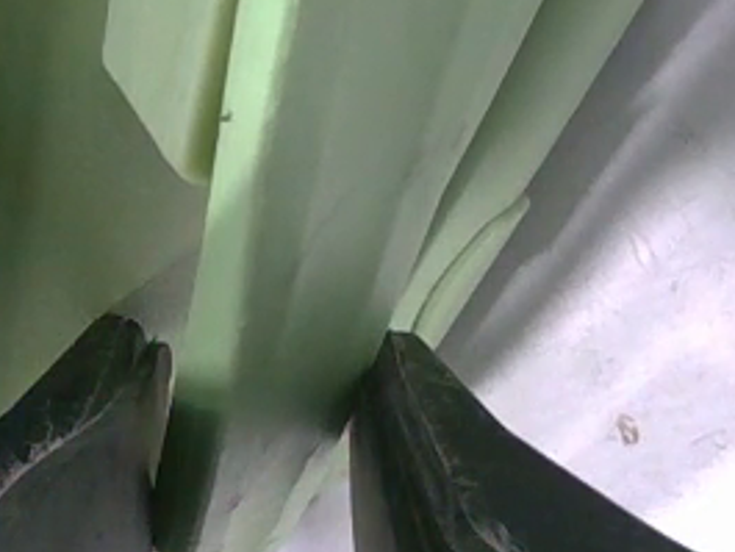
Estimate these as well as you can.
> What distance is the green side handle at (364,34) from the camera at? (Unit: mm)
Depth: 95mm.
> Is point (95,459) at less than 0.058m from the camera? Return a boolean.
false
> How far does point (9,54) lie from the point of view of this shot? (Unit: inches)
Around 4.4in.
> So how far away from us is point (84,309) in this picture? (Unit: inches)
About 5.5in.
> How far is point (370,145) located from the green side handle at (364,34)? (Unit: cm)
It comes to 1.4cm.
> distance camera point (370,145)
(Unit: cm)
Roughly 10.6cm.
